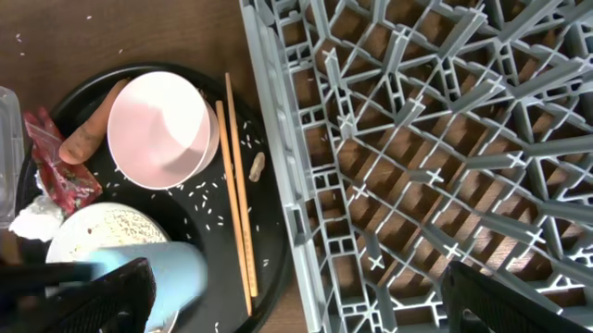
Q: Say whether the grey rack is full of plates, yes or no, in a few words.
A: No, it looks empty.
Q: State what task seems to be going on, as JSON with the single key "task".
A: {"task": "moving dishes between a round black tray and a grey dish rack"}
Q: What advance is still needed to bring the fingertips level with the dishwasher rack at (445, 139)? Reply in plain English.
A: Looking down the gripper's axis, the fingertips are behind the dishwasher rack at (445, 139) by 7.9 inches.
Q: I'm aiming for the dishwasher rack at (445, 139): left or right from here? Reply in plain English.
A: The dishwasher rack at (445, 139) is positioned to the gripper's right.
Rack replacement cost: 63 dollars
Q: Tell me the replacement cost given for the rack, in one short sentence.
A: The rack's replacement cost is 63 dollars.
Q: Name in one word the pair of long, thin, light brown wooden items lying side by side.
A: Chopsticks
